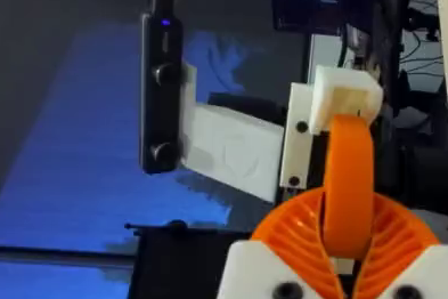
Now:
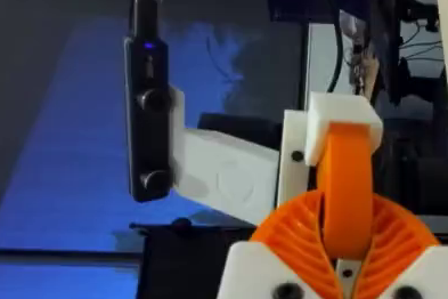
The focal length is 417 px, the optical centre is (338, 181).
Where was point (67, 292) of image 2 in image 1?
[59, 291]
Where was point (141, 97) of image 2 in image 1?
[156, 71]
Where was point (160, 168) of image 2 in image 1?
[169, 141]
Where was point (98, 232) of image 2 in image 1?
[93, 232]
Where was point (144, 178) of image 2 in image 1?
[154, 150]
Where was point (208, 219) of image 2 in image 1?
[204, 223]
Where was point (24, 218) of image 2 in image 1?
[19, 215]
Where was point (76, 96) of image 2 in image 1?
[79, 96]
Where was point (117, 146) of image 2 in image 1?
[117, 147]
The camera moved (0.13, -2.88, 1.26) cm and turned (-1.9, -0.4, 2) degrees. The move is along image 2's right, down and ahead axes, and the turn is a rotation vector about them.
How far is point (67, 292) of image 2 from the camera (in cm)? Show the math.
In image 1: (59, 291)
Lens distortion: small
Corrected for the turn = (59, 291) rotated by (1.9, 0.4, -2) degrees = (69, 285)
Disparity in y = 285 - 292 = -7 px, too small to triangulate
Estimated depth ≈ 214.4 cm
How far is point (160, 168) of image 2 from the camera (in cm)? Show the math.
In image 1: (169, 141)
Lens distortion: small
Corrected for the turn = (169, 141) rotated by (1.9, 0.4, -2) degrees = (170, 133)
Disparity in y = 133 - 168 = -35 px
Pixels from centre = 133 - 181 = -48 px
Depth = (focal length * move down - pixels from centre * move ahead) / disparity = (417 * (-2.88) - (-48) * 1.26) / (-35) = (-1200.96 - (-60.48)) / (-35) = -1140.48 / (-35) = 32.6 cm
